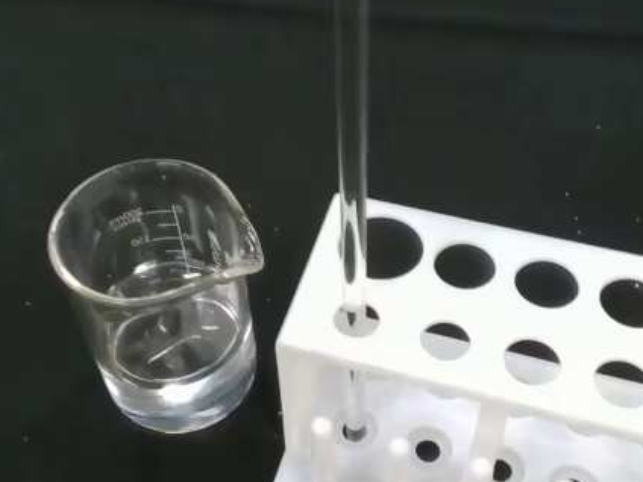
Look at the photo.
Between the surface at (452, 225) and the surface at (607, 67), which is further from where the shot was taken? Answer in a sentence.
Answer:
Between the surface at (607, 67) and the surface at (452, 225), the more distant from the lens is the surface at (607, 67).
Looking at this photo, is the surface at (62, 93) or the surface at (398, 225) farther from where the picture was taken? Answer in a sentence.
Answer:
Comparing how far the surface at (62, 93) and the surface at (398, 225) are from the camera, the farther is the surface at (62, 93).
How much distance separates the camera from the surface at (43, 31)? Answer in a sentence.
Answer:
Looking through the camera, the surface at (43, 31) is about 55.1 centimetres away.
